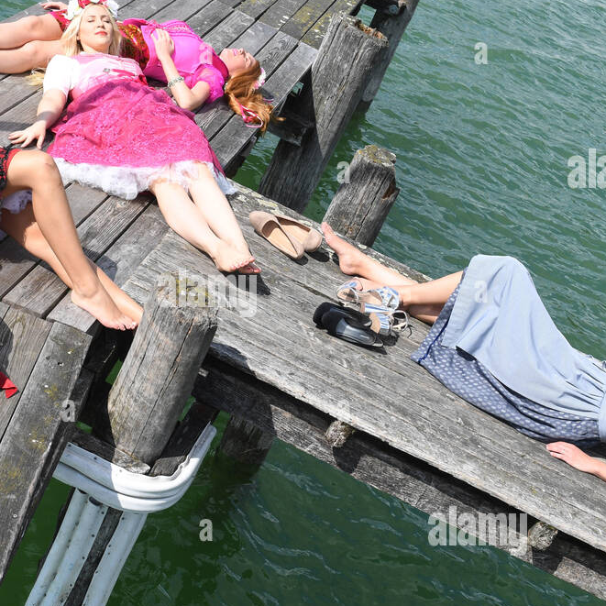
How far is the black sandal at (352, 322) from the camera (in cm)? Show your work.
Opposite edges: (313, 316), (383, 342)
Physical span ~ 40.7 cm
Span in pixels = sqrt((383 - 313)**2 + (342 - 316)**2) = 75 px
Focal length ~ 880 px
Depth = focal length * physical span / span in pixels = 880 * 40.7 / 75 = 477.5 cm
